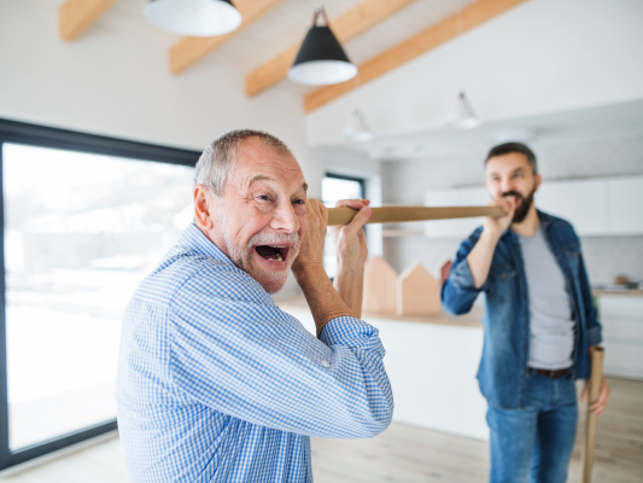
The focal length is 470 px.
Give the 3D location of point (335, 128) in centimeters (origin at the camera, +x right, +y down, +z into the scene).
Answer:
(14, -112, 463)

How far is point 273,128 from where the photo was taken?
172 inches

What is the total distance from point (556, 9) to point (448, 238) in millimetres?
3024

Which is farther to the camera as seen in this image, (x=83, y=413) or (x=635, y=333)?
(x=635, y=333)

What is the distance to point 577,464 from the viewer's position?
8.95ft

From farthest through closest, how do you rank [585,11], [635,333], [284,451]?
[635,333], [585,11], [284,451]

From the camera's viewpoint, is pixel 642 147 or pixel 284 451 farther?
pixel 642 147

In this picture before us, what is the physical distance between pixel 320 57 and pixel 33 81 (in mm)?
1636

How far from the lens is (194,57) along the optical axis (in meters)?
3.30

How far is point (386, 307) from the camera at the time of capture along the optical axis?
344 centimetres

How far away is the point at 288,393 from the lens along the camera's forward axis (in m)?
0.64

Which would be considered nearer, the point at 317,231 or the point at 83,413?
the point at 317,231

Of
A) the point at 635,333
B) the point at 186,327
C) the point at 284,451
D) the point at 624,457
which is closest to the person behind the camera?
the point at 186,327

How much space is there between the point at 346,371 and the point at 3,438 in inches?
115

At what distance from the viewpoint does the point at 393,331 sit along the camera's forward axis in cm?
329

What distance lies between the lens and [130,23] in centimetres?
305

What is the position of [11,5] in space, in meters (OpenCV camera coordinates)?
(-1.67, -1.27, 2.48)

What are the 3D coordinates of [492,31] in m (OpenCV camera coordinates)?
(1.36, -1.67, 3.75)

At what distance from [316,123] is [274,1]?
185 cm

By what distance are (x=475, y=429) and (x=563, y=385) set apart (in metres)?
1.74

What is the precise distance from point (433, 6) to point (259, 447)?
386cm

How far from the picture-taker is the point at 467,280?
5.30 ft

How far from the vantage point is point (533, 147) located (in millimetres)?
5349
